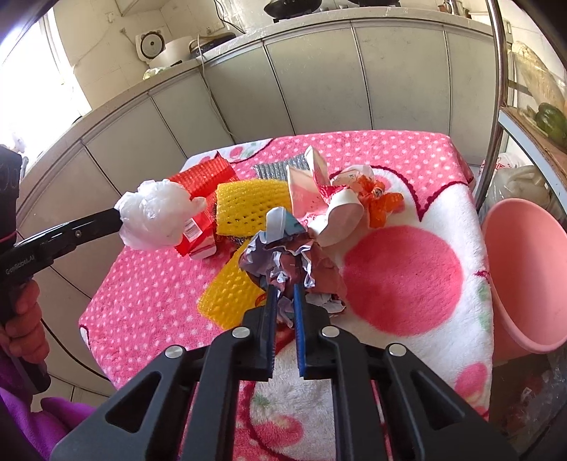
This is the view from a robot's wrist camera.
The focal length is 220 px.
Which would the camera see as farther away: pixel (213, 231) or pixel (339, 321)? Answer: Pixel (213, 231) is farther.
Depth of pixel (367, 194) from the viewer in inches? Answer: Pixel (367, 194) sits about 7.2 in away.
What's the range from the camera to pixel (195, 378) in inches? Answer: It's roughly 2.4 in from the lens.
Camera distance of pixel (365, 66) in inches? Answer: About 25.9 in.
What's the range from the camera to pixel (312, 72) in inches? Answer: Depth: 29.7 in.
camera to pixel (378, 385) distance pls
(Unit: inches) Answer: The depth is 2.4 in.
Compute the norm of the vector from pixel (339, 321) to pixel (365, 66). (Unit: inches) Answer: Roughly 37.5 in in a straight line.
